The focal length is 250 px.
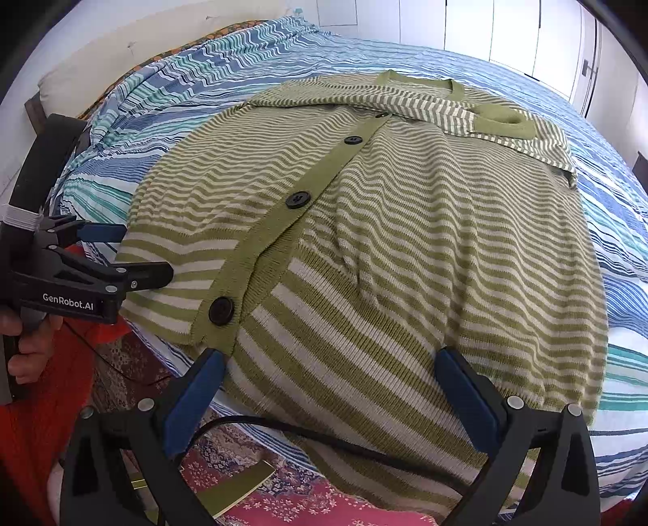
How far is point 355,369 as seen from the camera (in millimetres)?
95

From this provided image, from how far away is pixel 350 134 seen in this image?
19.0 centimetres

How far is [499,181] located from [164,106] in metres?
0.722

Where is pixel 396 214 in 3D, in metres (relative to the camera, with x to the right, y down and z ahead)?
(0.036, -0.033, 0.126)

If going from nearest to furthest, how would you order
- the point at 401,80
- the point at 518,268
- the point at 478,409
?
the point at 478,409 → the point at 518,268 → the point at 401,80

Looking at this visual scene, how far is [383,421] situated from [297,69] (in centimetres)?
70.5

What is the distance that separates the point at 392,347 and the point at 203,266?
107 millimetres

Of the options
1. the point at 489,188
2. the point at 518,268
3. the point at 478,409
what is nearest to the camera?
the point at 478,409

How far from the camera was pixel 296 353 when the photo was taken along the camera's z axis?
101 mm

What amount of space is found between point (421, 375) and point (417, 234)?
67 millimetres

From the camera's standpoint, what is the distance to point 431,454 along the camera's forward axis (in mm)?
74

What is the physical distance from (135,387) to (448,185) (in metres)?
0.881

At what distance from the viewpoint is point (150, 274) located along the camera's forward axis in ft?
0.401

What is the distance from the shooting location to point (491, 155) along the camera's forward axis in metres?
0.163

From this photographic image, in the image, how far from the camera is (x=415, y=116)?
21.4 cm

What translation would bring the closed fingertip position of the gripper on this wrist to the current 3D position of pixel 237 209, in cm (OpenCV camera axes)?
(-5.6, -7.8, 1.0)

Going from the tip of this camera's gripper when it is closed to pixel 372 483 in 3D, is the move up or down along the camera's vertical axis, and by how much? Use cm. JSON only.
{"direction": "down", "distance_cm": 4.8}

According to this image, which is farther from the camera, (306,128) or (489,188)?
(306,128)

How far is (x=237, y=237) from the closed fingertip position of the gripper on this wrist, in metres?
0.079

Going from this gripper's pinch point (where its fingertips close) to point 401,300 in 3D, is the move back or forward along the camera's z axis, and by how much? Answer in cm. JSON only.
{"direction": "back", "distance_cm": 2.4}

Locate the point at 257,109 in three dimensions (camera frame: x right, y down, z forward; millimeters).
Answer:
(-100, -239, 284)

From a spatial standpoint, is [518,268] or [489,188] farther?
[489,188]

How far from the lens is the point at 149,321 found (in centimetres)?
11.6

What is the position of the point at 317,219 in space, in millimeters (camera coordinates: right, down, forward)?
(-6, -31, 131)

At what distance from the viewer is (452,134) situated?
0.652 ft

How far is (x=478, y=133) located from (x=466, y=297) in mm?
213
